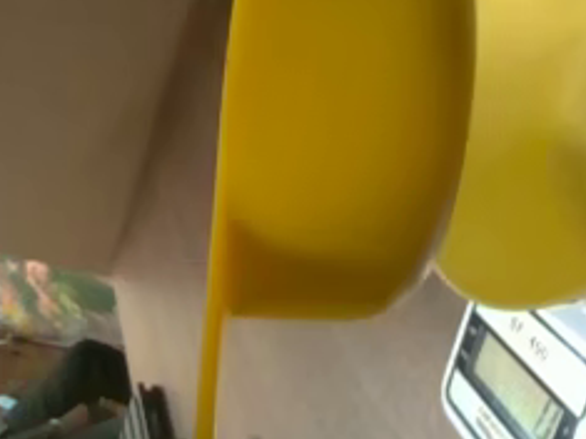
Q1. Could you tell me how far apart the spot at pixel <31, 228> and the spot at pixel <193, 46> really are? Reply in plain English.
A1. The spot at pixel <31, 228> and the spot at pixel <193, 46> sit about 33.0 centimetres from each other.

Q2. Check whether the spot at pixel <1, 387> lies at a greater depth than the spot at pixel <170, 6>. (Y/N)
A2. Y.

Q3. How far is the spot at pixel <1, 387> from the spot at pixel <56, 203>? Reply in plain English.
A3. Between the spot at pixel <1, 387> and the spot at pixel <56, 203>, the distance is 148.7 centimetres.

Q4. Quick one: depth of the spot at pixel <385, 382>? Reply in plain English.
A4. The distance from the camera to the spot at pixel <385, 382> comes out to 39.1 centimetres.

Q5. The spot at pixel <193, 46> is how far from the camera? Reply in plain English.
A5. The spot at pixel <193, 46> sits 89.5 centimetres from the camera.

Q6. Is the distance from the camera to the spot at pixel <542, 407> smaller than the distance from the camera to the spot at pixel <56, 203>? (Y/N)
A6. Y.

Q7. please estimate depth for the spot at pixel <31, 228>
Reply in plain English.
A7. Relative to the camera, the spot at pixel <31, 228> sits at a depth of 102.0 centimetres.

